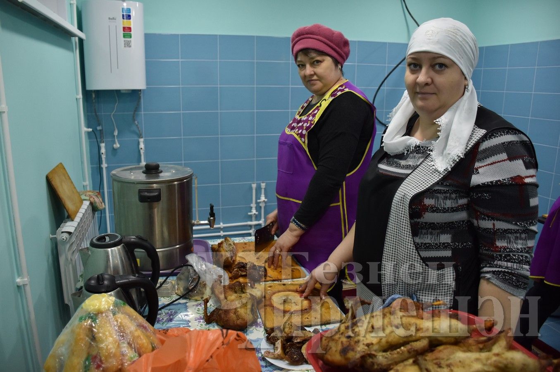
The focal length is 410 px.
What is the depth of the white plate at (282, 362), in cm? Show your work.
Edge pixels: (260, 342), (311, 370)
Physical size ≈ 13.3 cm
Size in the image = sqrt((311 - 260)^2 + (370 - 342)^2) = 58 px
Distance from the camera = focal length * physical size / size in the image = 410 * 13.3 / 58 = 94.0 cm
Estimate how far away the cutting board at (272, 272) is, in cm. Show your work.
Edge pixels: (234, 243), (306, 277)
Physical size ≈ 30.1 cm
Size in the image = sqrt((306 - 234)^2 + (277 - 243)^2) = 80 px
Distance from the camera = focal length * physical size / size in the image = 410 * 30.1 / 80 = 154.3 cm
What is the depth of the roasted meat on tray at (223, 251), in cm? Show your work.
Edge pixels: (227, 237), (228, 269)
Physical size ≈ 12.3 cm
Size in the image = sqrt((228 - 227)^2 + (269 - 237)^2) = 32 px
Distance from the camera = focal length * physical size / size in the image = 410 * 12.3 / 32 = 157.6 cm
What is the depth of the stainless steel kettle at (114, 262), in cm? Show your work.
Edge pixels: (82, 272), (159, 272)
Physical size ≈ 19.8 cm
Size in the image = 159 - 82 = 77 px
Distance from the camera = focal length * physical size / size in the image = 410 * 19.8 / 77 = 105.4 cm
